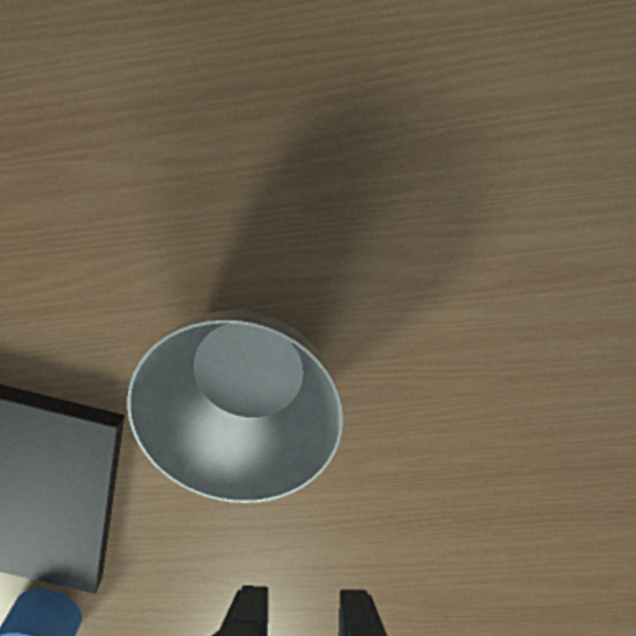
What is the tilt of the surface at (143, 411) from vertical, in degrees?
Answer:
12
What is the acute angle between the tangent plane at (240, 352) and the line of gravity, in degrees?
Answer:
90
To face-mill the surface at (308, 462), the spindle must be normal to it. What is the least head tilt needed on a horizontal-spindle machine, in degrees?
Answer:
13
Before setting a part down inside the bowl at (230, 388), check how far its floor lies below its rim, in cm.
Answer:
3.7
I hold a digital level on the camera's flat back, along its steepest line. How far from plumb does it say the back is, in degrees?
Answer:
66
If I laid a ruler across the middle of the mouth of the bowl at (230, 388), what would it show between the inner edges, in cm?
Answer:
7.9
